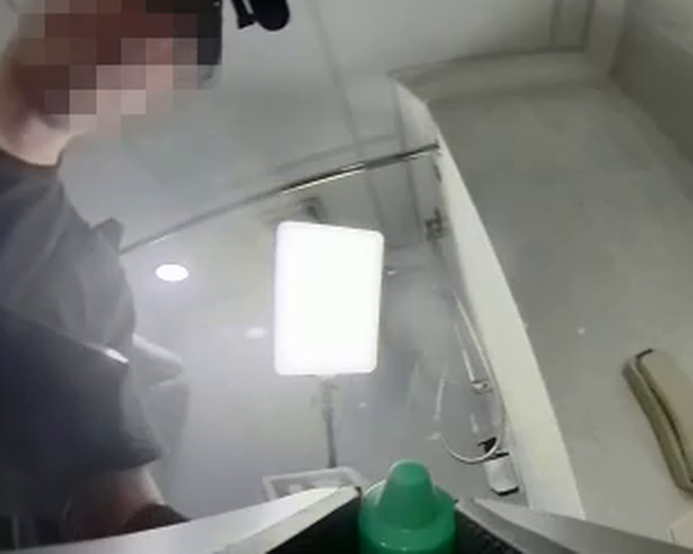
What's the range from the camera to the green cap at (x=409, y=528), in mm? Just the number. 81
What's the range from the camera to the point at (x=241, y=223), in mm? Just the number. 1354
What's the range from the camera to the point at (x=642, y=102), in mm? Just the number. 664
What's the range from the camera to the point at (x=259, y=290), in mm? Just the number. 1630
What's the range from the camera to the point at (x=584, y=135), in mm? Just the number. 677
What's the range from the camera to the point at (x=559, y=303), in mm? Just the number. 503
